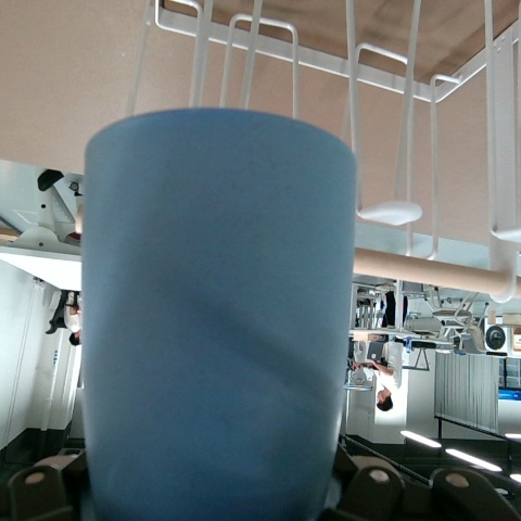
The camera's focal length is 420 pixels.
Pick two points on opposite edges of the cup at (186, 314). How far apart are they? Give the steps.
Real size ~ 6.0 cm
Edges: (83, 314), (348, 314)
Size in the image = 348 - 83 = 265 px
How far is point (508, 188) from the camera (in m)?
0.24
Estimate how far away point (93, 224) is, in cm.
8.9
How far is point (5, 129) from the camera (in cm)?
48.9
